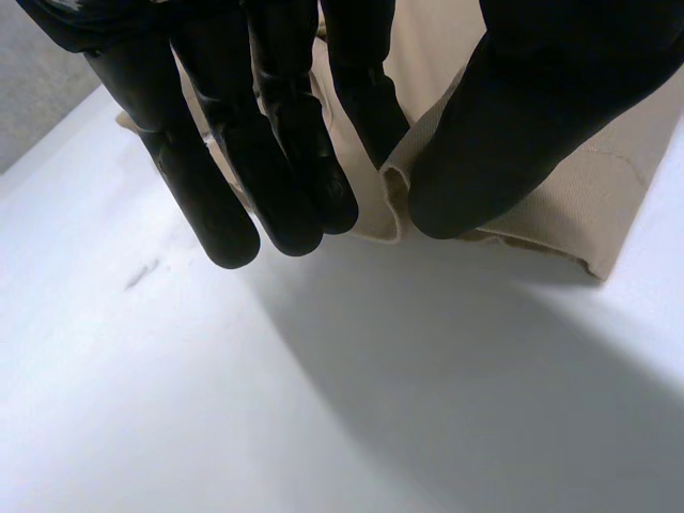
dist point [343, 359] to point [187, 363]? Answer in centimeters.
8.2 cm
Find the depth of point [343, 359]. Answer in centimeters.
15.2 cm
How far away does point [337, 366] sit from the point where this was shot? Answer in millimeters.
152 mm
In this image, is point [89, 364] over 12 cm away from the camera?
Yes
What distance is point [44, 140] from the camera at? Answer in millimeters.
634 mm
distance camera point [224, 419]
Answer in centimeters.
16.4 cm
